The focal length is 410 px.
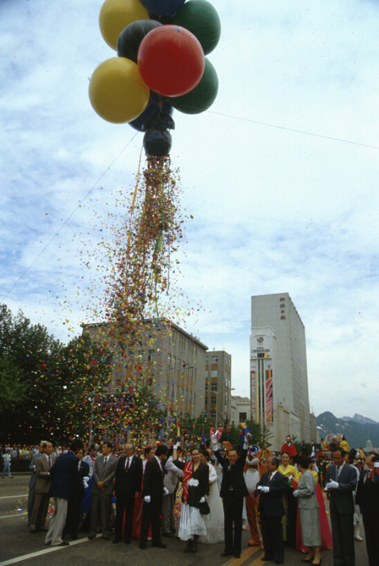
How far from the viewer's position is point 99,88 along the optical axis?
5918 millimetres

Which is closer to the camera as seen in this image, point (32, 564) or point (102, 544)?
point (32, 564)

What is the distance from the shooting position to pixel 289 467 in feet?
24.3

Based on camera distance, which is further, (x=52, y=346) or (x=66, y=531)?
(x=52, y=346)

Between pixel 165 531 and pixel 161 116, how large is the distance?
7.41 metres

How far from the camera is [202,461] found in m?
7.29

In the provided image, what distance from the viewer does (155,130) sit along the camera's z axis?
268 inches

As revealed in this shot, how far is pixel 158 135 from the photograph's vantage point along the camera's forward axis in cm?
673

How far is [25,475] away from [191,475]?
2144cm

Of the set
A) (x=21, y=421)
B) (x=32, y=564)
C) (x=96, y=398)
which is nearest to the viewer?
(x=32, y=564)

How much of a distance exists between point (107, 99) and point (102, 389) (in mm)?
6873

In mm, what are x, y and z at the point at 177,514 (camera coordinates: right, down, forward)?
(-269, 5164, 9188)

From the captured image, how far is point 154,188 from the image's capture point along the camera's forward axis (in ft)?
25.7

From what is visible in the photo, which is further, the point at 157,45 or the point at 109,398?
the point at 109,398

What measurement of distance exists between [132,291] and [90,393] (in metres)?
4.53

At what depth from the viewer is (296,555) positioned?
6.54 m

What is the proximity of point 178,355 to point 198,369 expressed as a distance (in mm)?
10494

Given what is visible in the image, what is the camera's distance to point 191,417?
5416cm

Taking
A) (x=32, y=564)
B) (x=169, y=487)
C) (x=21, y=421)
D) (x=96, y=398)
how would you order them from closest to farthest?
(x=32, y=564) < (x=169, y=487) < (x=96, y=398) < (x=21, y=421)

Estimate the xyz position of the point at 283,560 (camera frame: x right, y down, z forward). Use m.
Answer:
(1.37, 4.06, 6.02)

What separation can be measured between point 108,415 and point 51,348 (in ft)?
73.7

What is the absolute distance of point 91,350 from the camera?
10984 millimetres

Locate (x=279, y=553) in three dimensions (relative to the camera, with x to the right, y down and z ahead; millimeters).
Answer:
(1308, 3966, 6031)
